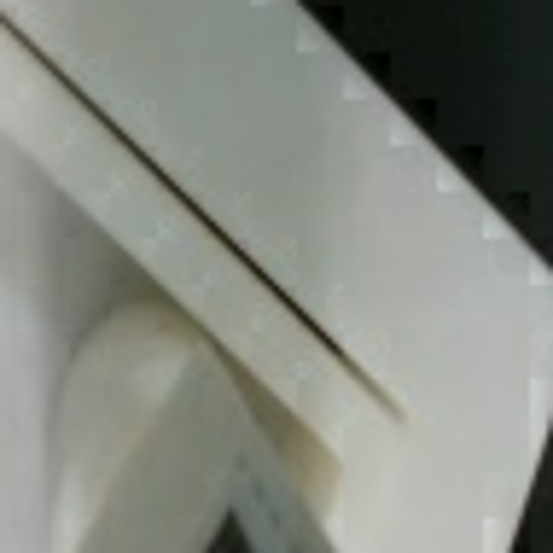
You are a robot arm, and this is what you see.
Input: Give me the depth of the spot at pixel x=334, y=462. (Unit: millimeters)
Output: 132 mm
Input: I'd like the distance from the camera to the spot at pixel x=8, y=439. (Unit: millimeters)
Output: 145 mm
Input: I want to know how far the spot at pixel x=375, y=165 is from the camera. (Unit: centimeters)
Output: 12.9 cm
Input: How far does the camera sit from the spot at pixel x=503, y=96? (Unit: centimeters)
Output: 16.4 cm
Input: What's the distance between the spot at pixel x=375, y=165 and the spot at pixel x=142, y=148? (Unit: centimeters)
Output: 3.2 cm
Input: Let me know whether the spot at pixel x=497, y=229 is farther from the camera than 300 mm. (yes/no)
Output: No
